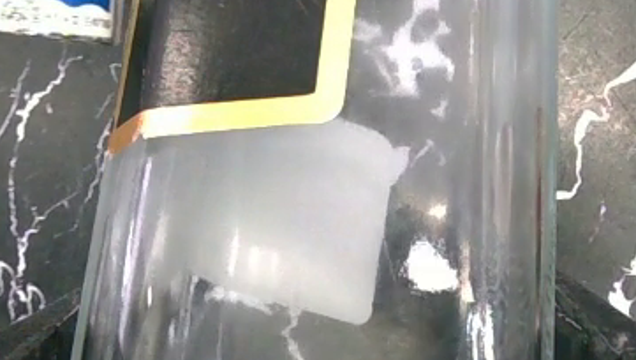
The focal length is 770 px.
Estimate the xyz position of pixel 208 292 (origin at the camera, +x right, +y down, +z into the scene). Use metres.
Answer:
(-0.013, 0.014, 0.097)

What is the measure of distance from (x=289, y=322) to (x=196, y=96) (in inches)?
1.29

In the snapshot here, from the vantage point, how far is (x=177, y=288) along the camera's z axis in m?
0.098

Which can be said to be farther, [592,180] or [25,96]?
[25,96]

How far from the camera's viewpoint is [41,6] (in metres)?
0.190

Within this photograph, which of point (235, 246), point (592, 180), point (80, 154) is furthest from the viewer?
point (80, 154)

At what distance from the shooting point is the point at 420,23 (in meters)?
0.103

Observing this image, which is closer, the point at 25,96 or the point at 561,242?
the point at 561,242

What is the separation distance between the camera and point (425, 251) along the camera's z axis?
9.6 cm

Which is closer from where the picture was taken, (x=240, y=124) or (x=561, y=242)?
(x=240, y=124)

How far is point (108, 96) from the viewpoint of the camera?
24.7 centimetres

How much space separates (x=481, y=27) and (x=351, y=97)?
21mm

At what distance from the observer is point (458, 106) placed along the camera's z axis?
101mm

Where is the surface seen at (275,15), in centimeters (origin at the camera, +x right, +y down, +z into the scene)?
(-0.6, -2.2, 10.5)

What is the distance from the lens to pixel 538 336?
10.0 centimetres

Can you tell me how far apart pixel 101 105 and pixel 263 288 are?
0.553ft

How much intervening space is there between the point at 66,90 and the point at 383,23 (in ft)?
0.565

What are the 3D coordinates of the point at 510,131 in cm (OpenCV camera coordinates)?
(2.6, -0.7, 10.3)

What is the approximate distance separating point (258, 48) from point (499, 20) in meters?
0.034

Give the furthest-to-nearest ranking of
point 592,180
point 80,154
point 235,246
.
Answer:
point 80,154 → point 592,180 → point 235,246

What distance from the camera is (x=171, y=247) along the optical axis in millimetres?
99

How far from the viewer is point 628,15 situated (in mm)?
210
